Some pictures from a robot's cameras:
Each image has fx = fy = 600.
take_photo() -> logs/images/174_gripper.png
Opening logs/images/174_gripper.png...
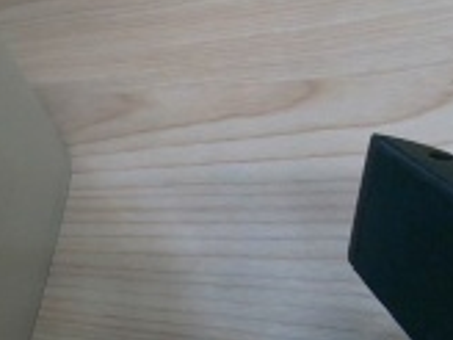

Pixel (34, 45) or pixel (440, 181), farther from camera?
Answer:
Pixel (34, 45)
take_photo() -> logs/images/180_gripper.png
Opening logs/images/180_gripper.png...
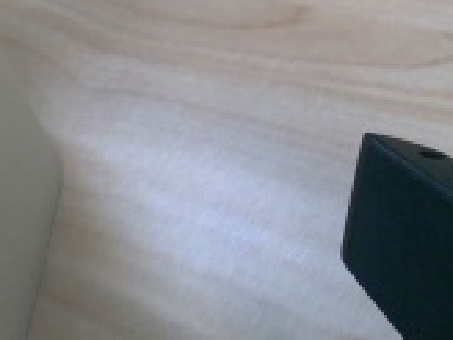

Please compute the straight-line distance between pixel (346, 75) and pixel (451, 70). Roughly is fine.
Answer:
About 1 inch
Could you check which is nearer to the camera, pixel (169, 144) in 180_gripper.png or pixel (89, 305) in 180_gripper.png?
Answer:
Pixel (89, 305) in 180_gripper.png
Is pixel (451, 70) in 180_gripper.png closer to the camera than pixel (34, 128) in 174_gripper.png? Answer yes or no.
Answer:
No
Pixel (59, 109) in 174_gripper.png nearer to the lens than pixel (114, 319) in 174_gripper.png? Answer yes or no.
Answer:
No
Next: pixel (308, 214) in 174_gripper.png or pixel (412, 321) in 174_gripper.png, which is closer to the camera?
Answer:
Pixel (412, 321) in 174_gripper.png
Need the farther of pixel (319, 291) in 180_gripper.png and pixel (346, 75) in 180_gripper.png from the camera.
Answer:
Pixel (346, 75) in 180_gripper.png
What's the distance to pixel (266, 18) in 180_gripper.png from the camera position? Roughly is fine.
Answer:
About 7 inches
